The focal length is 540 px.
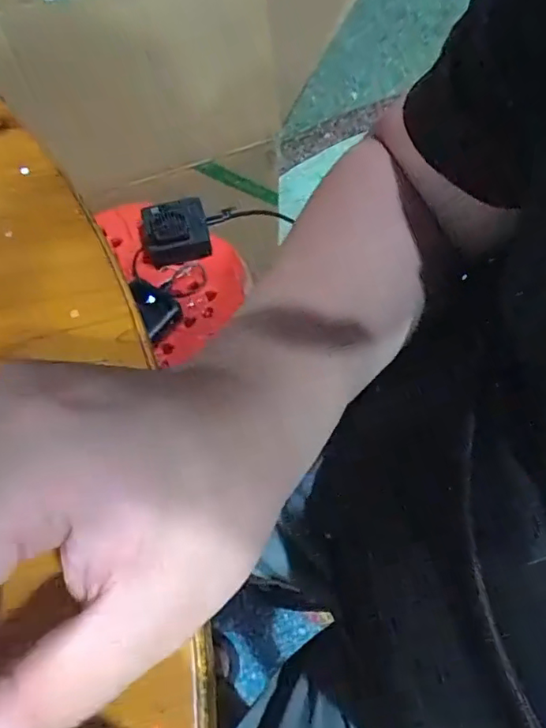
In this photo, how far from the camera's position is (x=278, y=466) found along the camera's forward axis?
7.49 inches

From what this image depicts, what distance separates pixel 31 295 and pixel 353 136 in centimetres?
128.6

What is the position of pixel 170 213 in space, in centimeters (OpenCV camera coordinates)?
(-12.4, -18.2, 66.1)

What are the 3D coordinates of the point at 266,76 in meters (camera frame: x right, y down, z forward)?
(-0.012, -0.506, 0.961)

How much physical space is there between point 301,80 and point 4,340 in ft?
3.11

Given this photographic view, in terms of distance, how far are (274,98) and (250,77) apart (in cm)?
12.0

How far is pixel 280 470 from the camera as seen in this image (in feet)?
0.62

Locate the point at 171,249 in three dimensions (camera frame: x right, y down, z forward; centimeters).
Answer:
(-12.4, -14.0, 66.4)

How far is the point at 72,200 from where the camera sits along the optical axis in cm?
35.8

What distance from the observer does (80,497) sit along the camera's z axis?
0.412 ft

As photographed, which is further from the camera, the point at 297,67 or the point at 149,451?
the point at 297,67

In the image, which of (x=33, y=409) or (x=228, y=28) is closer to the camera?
(x=33, y=409)

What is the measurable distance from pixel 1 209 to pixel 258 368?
0.25 metres

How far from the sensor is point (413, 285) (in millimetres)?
303

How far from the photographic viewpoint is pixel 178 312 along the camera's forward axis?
2.102ft

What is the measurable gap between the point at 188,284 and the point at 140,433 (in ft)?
1.79

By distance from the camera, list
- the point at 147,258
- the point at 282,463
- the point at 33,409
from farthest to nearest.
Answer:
the point at 147,258, the point at 282,463, the point at 33,409

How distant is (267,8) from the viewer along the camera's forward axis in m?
0.77

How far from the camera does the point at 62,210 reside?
0.36 m

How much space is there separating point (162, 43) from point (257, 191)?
250 mm

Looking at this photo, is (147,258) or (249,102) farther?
(249,102)

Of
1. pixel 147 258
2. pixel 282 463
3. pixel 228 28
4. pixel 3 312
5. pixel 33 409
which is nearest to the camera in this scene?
pixel 33 409

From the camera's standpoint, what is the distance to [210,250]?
67.6 cm
